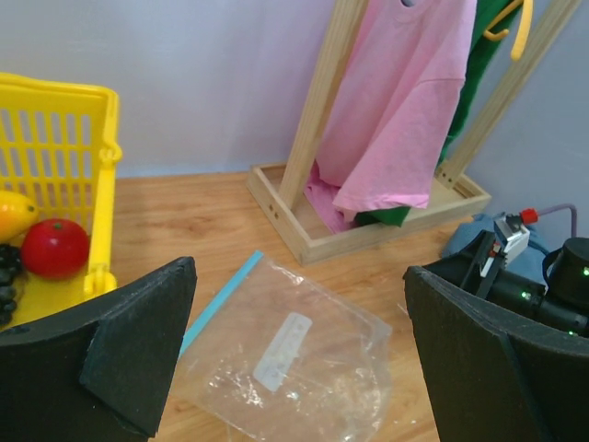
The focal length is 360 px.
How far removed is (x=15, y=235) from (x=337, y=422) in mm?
473

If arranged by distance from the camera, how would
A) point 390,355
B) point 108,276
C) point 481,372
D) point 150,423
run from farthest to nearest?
point 390,355, point 108,276, point 150,423, point 481,372

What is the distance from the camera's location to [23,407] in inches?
2.44

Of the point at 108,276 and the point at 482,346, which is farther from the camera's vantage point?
the point at 108,276

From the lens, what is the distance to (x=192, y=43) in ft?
1.935

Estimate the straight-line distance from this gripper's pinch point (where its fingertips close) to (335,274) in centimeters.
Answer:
49.7

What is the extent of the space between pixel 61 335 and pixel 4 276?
0.486 m

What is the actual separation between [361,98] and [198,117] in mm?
310

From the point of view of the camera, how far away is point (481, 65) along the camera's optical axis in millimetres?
451

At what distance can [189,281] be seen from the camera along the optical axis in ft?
0.468

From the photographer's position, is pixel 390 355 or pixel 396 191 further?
pixel 390 355

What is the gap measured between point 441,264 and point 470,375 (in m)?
0.412

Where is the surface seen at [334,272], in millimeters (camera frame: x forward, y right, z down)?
(642, 61, 85)

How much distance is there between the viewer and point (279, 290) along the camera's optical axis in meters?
0.581

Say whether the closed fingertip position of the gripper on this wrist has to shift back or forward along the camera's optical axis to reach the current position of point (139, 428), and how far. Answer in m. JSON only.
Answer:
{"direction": "back", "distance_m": 0.048}

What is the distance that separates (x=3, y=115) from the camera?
0.407 meters

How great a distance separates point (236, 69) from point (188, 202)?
0.259m

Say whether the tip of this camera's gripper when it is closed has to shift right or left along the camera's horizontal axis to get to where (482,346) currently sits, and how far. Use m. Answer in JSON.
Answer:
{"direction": "right", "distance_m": 0.044}

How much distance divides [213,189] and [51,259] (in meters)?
0.328

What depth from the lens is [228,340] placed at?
1.623 feet

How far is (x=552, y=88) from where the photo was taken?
759 mm

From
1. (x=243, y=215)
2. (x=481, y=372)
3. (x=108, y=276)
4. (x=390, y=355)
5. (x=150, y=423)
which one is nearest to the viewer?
(x=481, y=372)

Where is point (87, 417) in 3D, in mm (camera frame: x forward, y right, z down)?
(77, -46, 42)

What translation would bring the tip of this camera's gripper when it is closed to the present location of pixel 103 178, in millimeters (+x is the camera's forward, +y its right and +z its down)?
(178, -180, -61)

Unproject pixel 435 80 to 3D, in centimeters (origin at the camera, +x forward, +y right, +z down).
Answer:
(38.9, 14.8, -15.7)

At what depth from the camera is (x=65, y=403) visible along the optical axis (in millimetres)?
70

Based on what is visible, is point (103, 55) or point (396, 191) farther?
point (103, 55)
